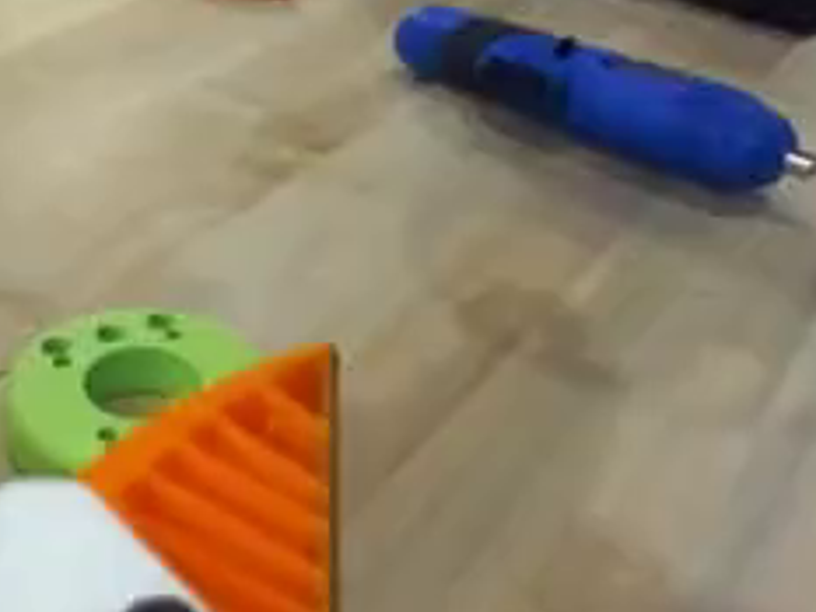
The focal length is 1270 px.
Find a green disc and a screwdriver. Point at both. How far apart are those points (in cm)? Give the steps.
Green disc: at (106, 365), depth ≈ 42.6 cm
Screwdriver: at (674, 120), depth ≈ 57.8 cm
Difference in the image plane ≈ 25.6 cm
Depth difference = 57.8 − 42.6 = 15.2 cm
Total distance = √(difference in the image plane² + depth difference²) = √(25.6² + 15.2²) = 29.8 cm
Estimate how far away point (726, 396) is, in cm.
46.8
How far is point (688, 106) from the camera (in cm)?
57.7
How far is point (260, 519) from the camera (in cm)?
15.7
